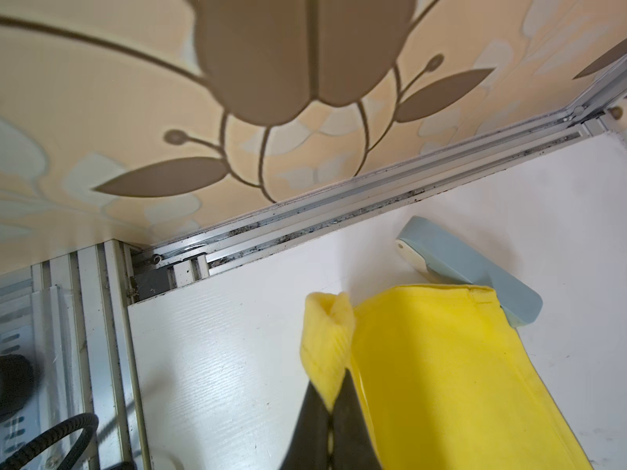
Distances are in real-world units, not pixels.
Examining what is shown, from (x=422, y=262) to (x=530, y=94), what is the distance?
0.920 feet

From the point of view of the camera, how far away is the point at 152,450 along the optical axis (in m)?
0.275

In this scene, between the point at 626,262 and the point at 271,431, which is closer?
the point at 271,431

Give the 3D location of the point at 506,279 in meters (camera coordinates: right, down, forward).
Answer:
(0.192, 0.041, 0.248)

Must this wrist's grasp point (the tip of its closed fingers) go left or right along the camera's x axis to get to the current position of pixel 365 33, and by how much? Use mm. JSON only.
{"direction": "right", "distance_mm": 31}

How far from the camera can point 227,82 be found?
0.609 feet

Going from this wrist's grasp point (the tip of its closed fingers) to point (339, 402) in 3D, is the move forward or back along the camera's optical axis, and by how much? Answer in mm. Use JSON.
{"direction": "back", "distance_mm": 19}

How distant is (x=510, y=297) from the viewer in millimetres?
242

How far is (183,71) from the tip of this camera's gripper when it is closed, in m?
0.186

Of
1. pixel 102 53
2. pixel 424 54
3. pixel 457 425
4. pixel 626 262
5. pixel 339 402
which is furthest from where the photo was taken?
pixel 626 262

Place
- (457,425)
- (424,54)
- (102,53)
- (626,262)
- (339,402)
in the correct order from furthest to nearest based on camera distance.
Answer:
1. (626,262)
2. (457,425)
3. (424,54)
4. (102,53)
5. (339,402)

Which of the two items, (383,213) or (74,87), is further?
(383,213)

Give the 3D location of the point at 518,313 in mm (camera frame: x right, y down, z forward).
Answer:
(195, 70, 237)

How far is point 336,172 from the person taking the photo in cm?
36.1

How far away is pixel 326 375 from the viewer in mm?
82

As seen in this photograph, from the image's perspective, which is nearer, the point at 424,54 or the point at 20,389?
the point at 424,54

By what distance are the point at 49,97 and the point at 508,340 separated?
0.417m

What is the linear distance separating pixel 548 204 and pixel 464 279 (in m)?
0.196

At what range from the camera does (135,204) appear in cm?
28.0

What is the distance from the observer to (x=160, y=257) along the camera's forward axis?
0.372m

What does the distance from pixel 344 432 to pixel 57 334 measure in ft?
1.210

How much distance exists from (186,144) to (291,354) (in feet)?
0.726

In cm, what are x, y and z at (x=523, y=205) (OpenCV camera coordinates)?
(28.1, -3.7, 33.1)

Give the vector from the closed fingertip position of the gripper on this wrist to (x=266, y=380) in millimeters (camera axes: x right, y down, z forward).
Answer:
(-56, 96, 193)

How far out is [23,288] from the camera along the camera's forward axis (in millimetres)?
316

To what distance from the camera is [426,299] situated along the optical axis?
0.915ft

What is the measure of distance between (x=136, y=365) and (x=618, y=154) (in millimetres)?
678
